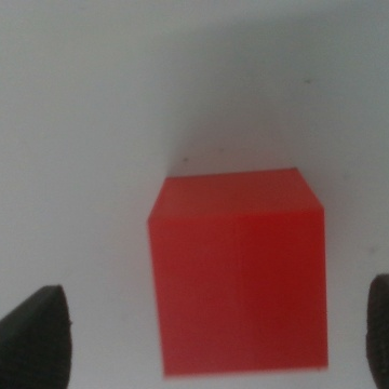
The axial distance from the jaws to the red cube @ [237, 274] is 0.021 m.
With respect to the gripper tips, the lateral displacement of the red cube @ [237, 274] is 0.004 m to the right.
